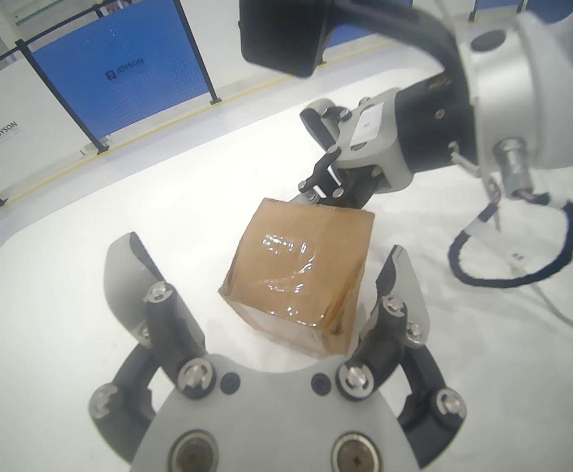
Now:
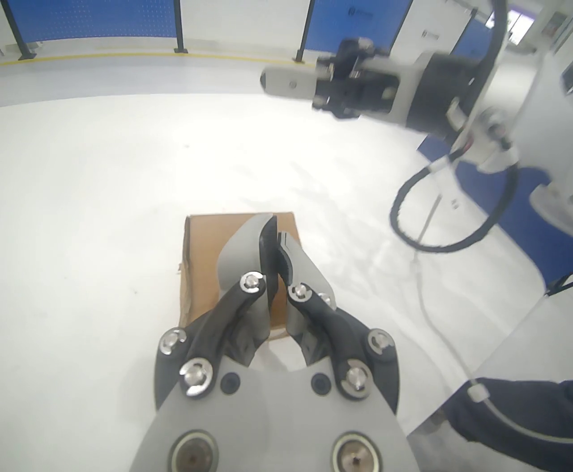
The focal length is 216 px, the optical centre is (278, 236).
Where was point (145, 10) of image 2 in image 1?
[178, 79]
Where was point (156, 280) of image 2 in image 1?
hidden
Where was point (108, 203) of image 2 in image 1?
[206, 243]
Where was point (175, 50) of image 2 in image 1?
[211, 102]
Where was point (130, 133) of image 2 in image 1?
[205, 178]
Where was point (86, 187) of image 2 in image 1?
[184, 235]
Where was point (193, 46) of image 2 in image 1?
[224, 93]
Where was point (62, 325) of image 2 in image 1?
hidden
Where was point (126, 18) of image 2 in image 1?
[166, 92]
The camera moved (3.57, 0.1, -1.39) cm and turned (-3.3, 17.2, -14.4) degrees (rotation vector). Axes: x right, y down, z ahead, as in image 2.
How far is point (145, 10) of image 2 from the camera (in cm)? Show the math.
Match in image 1: (178, 79)
Lens distortion: too large to triangulate
Depth by eye ~ 195.2 cm
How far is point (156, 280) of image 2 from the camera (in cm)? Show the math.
Match in image 1: hidden, so can't triangulate
Depth by eye ~ 20.2 cm
